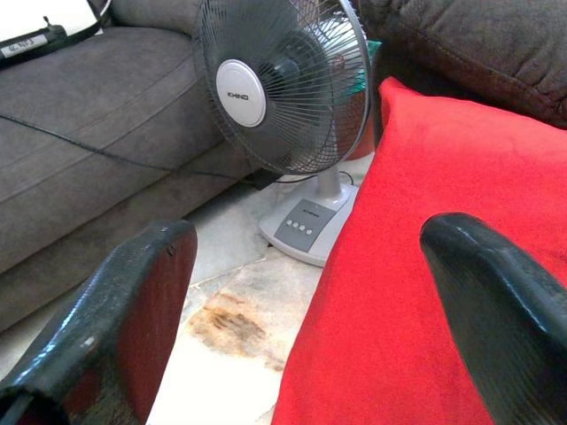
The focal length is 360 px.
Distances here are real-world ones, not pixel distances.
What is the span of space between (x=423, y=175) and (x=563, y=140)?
0.096 m

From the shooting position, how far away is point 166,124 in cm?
67.4

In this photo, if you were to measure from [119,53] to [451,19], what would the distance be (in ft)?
1.965

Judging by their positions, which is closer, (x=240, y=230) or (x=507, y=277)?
(x=507, y=277)

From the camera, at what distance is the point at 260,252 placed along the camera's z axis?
2.706 ft

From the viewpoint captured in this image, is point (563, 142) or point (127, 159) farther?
point (127, 159)

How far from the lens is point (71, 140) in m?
0.595

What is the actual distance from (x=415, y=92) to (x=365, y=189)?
0.108m

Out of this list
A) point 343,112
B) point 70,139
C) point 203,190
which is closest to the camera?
point 343,112

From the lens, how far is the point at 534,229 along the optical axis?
24.6 cm

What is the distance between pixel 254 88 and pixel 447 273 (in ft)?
1.531

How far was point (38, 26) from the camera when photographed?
0.754 m

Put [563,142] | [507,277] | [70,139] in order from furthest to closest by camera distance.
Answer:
1. [70,139]
2. [563,142]
3. [507,277]

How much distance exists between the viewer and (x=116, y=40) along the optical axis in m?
0.727

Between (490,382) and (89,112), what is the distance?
68.2cm

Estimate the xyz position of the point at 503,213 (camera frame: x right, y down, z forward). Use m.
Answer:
(0.160, 0.001, 0.259)

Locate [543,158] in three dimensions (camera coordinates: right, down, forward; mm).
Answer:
(182, -38, 248)

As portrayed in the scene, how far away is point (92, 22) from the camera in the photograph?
0.810 metres

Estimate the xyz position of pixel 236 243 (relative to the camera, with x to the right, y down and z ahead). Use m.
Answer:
(-0.112, 0.073, 0.856)

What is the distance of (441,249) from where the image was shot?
0.091 meters

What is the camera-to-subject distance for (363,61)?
0.449 metres

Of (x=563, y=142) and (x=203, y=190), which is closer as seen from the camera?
(x=563, y=142)

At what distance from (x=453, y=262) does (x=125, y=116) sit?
0.657 meters
